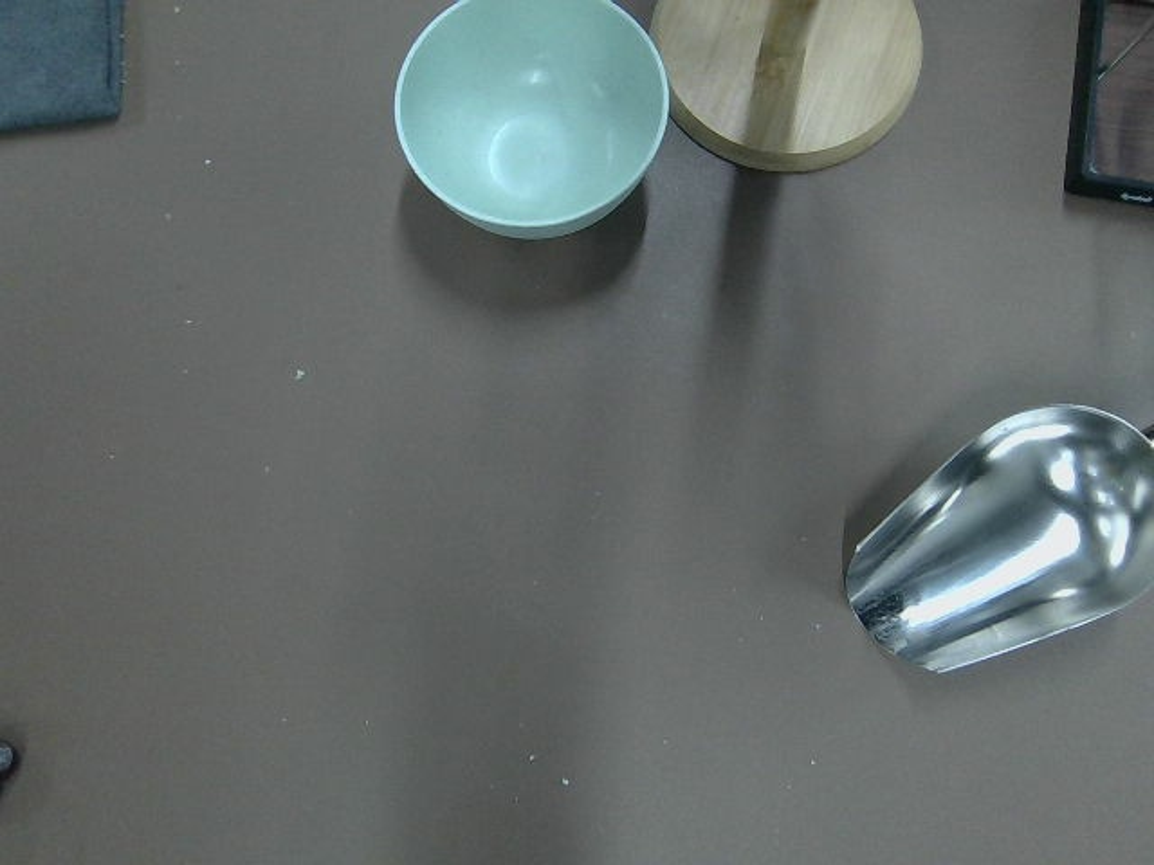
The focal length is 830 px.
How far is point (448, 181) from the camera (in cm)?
42.8
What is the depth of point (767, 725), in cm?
40.1
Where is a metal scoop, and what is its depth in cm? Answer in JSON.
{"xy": [1023, 541], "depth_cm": 39.1}
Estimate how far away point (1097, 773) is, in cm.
39.2
